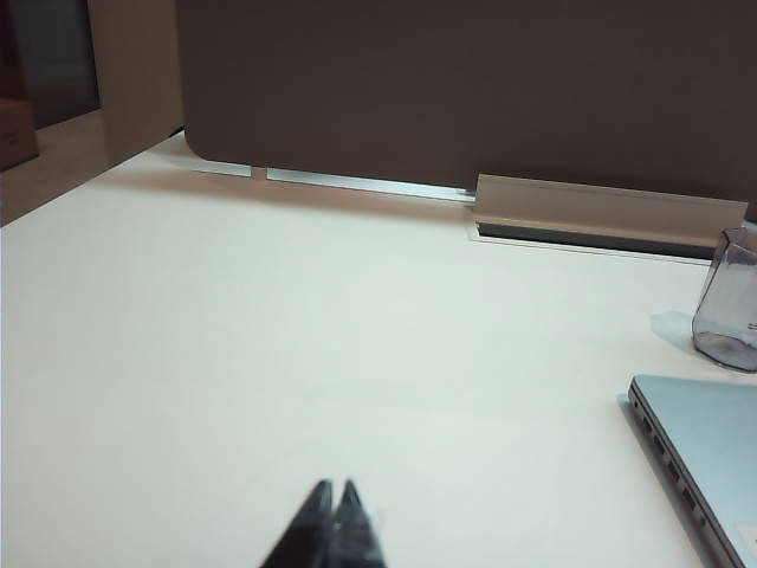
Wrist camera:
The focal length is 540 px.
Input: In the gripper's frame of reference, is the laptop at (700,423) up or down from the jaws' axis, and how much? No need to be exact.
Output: down by 168 millimetres
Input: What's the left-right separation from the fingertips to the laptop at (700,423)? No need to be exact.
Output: right by 209 millimetres
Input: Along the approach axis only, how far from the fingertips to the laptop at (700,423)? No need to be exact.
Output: 200 millimetres
